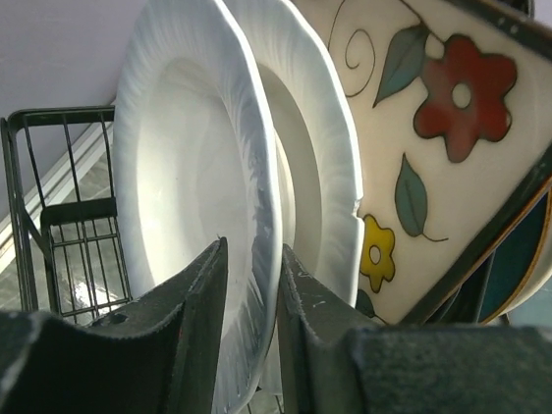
Report the depth value at the spot at pixel (262, 359). Give it in cm.

13.4 cm

Of the spot at pixel (217, 264) and the spot at pixel (14, 172), which lies nearer to the camera?

the spot at pixel (217, 264)

For this image, is the spot at pixel (410, 156) less than 7 cm away from the camera? (yes/no)

no

If you measured from the camera, how much farther would the spot at pixel (375, 68) be than the spot at pixel (134, 304)? Give it in cm.

7.5 cm

